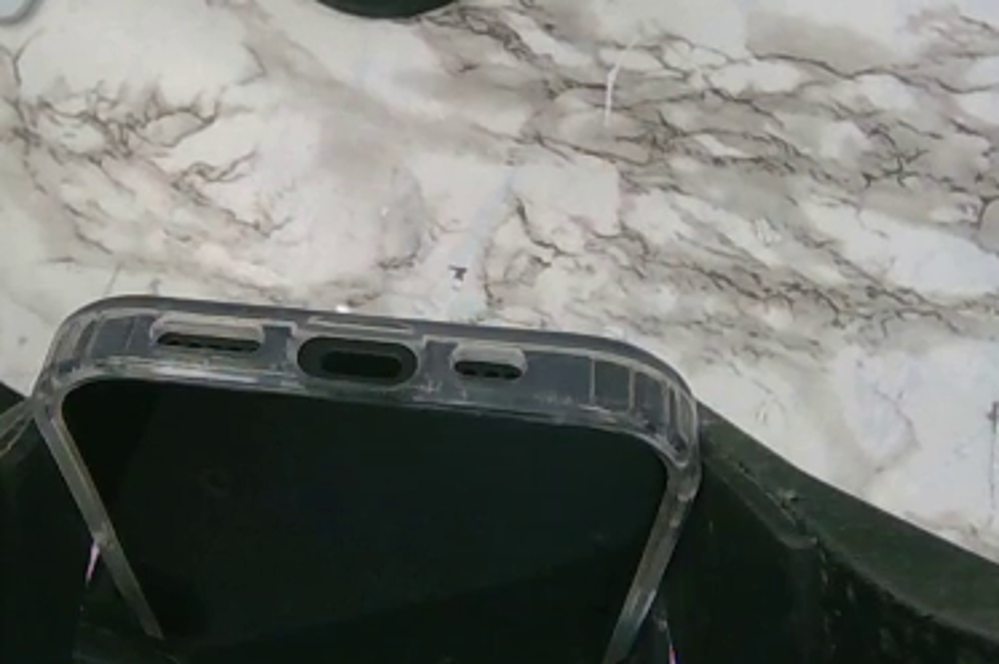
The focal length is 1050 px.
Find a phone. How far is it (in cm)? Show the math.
Pixel: (378, 571)
Endpoints: (88, 526), (662, 579)
Apparent size = √((662 − 88)² + (579 − 526)²) = 576 px
Physical size ≈ 7.3 cm
Distance from the camera = focal length × physical size ÷ apparent size = 1050 × 7.3 ÷ 576 = 13.3 cm
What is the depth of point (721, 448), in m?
0.116
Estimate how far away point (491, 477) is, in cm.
11.7
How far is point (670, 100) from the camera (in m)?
0.405
